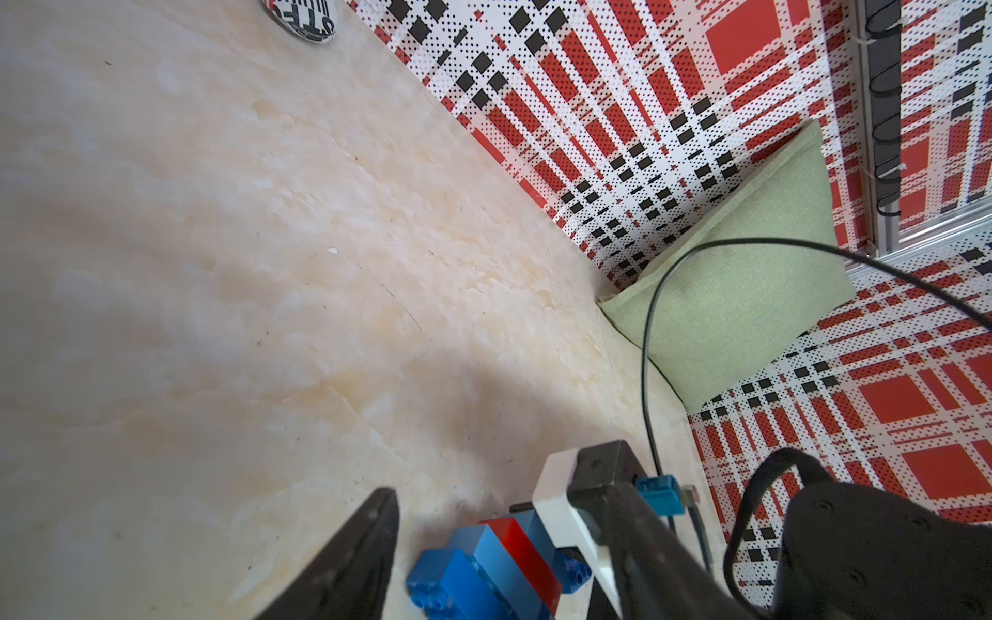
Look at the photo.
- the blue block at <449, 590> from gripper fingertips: 0.132 m
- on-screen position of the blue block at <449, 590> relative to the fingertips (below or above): below
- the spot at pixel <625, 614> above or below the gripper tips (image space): below
